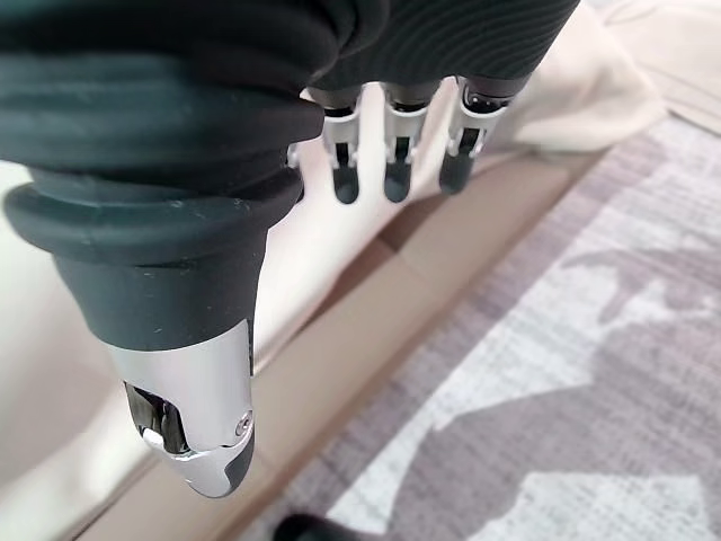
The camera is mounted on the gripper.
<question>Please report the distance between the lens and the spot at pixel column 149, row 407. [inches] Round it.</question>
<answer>That's 3 in.</answer>
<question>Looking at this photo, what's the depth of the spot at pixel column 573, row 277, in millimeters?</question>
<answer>The camera is 548 mm from the spot at pixel column 573, row 277.</answer>
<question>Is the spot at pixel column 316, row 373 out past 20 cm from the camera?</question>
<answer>Yes.</answer>
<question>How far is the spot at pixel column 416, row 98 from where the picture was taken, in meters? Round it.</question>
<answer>The depth is 0.13 m.</answer>
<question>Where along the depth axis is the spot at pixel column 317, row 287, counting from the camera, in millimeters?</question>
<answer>291 mm or so.</answer>
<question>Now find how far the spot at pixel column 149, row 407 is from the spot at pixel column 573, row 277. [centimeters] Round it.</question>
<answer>The distance is about 62 cm.</answer>
